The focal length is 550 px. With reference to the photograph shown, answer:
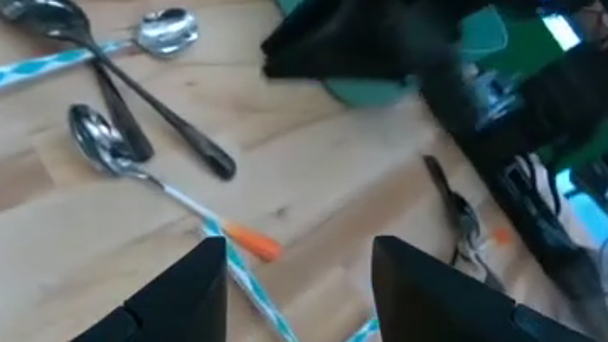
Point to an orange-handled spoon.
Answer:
(251, 241)

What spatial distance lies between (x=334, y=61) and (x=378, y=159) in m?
0.248

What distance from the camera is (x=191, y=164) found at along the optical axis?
0.375m

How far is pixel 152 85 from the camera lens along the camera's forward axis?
1.260 ft

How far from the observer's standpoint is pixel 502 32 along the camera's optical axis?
1.819 ft

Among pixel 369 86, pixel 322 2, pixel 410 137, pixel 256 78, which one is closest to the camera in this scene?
pixel 322 2

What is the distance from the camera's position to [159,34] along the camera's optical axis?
392 mm

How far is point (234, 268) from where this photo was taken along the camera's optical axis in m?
0.349

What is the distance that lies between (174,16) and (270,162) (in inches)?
5.30

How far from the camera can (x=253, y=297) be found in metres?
0.352

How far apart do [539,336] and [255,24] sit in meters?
0.466

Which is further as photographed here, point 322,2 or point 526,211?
point 526,211

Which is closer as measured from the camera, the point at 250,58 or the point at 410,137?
the point at 250,58

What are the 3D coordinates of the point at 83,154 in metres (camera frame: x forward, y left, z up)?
(0.319, 0.134, 0.010)

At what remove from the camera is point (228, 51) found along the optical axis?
460mm

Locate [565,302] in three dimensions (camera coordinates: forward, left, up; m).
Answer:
(0.643, -0.291, -0.148)

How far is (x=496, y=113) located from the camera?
2.202ft

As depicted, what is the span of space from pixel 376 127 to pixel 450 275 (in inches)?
18.72
